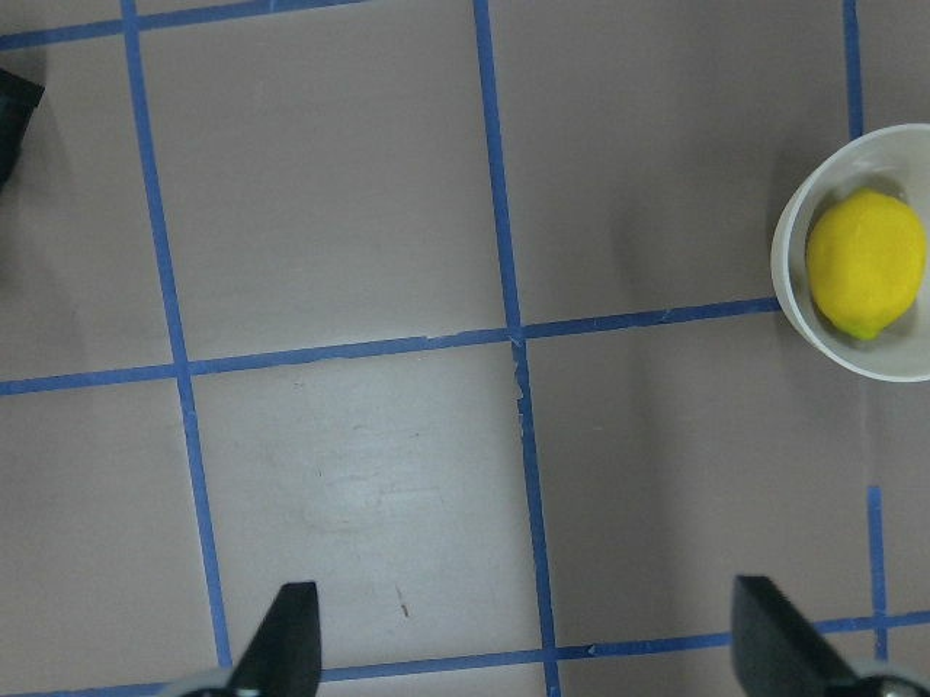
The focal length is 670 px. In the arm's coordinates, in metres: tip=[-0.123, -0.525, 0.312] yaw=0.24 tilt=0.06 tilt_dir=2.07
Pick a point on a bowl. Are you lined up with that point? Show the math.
Bowl: at (887, 160)
Where the gripper would land: (497, 407)
Gap right in the image ≈ 0.256 m
Gap up in the image ≈ 0.162 m
Image right, in the arm's axes = (cos(yaw), sin(yaw)) = (cos(0.24), sin(0.24)) = (0.971, 0.238)
Image up, in the arm's axes = (-sin(yaw), cos(yaw)) = (-0.238, 0.971)
Move = gap right × image right + gap up × image up = 0.256 × (0.971, 0.238) + 0.162 × (-0.238, 0.971) = (0.210, 0.218) m
Goal = tip + move = (-0.123, -0.525) + (0.210, 0.218) = (0.087, -0.307) m
Distance to move = √(0.210² + 0.218²) = 0.303 m
Lined up (within 0.02 m)? 0.303 ≥ 0.02, so no
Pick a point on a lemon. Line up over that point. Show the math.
Lemon: at (866, 246)
Where the gripper would land: (497, 407)
Gap right in the image ≈ 0.224 m
Gap up in the image ≈ 0.103 m
Image right, in the arm's axes = (cos(yaw), sin(yaw)) = (cos(0.24), sin(0.24)) = (0.971, 0.238)
Image up, in the arm's axes = (-sin(yaw), cos(yaw)) = (-0.238, 0.971)
Move = gap right × image right + gap up × image up = 0.224 × (0.971, 0.238) + 0.103 × (-0.238, 0.971) = (0.193, 0.153) m
Goal = tip + move = (-0.123, -0.525) + (0.193, 0.153) = (0.070, -0.372) m
Distance to move = √(0.193² + 0.153²) = 0.246 m
Already lined up (within 0.02 m)? 0.246 ≥ 0.02, so no
